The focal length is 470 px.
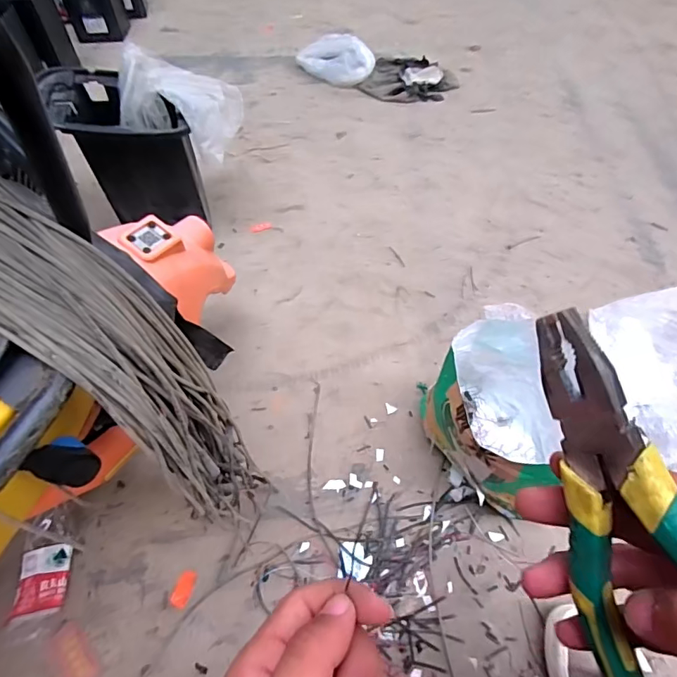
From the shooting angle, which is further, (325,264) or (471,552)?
(325,264)

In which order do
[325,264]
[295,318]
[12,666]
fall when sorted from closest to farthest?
[12,666], [295,318], [325,264]

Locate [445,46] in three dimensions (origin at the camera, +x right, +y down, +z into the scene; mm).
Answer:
(424, -1162, 1849)

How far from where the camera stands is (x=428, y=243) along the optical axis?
3.820 feet

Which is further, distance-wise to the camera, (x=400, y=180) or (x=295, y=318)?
(x=400, y=180)

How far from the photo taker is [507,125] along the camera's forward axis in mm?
1482

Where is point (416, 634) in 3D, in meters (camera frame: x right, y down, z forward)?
(0.113, 0.425, 0.668)

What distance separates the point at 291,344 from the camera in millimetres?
974

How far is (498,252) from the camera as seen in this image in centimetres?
113.5

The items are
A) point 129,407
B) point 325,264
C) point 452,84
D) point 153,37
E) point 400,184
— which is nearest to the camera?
point 129,407

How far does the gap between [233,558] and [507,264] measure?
0.857 meters

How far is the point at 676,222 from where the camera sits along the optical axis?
3.972ft

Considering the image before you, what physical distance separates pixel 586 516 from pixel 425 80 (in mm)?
1754

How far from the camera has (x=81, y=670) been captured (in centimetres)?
64.5

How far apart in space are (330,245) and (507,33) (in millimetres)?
1465

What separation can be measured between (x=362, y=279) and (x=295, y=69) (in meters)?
1.108

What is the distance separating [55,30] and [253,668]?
2.014 metres

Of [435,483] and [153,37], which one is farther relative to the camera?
[153,37]

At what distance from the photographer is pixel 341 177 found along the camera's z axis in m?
1.319

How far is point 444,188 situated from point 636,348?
25.22 inches

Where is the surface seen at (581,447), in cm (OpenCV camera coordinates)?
(10.5, 4.7, 20.0)

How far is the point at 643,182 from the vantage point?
1.390m

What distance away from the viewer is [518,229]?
3.846ft
